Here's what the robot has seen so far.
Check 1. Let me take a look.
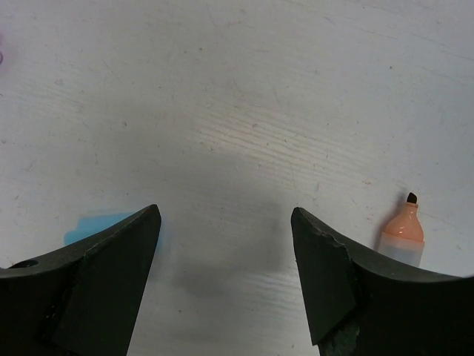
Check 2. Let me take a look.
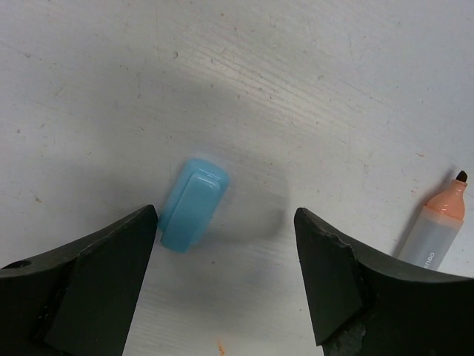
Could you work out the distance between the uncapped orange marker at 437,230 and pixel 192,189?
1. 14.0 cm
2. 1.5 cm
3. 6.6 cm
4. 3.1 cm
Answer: 1. 14.0 cm
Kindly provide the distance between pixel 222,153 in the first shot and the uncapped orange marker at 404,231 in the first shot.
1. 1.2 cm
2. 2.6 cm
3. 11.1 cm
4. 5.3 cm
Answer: 3. 11.1 cm
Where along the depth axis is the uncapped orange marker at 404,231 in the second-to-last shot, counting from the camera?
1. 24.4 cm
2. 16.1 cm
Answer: 2. 16.1 cm
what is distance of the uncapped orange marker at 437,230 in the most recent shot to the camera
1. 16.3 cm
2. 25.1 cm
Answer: 1. 16.3 cm
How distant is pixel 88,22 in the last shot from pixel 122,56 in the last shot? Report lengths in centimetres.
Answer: 1.9 cm
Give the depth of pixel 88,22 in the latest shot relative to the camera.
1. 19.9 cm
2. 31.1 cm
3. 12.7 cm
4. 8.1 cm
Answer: 3. 12.7 cm
